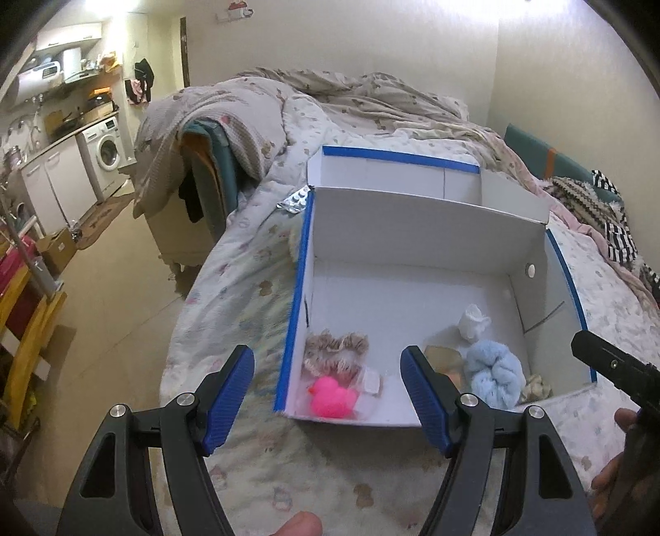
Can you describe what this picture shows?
A hand-held gripper with blue-padded jaws is in front of an open box of small soft items on a bed, with a kitchen area in the background.
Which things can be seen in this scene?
There is a bed with patterned bedding, an open box, a bright pink item, fluffy hair-tie-like items, gripper jaws, a washing machine and kitchen cabinets.
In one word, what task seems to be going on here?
Sorting
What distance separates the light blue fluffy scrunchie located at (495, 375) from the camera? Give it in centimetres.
21.9 cm
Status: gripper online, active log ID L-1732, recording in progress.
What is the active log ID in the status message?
The active log ID is L-1732.
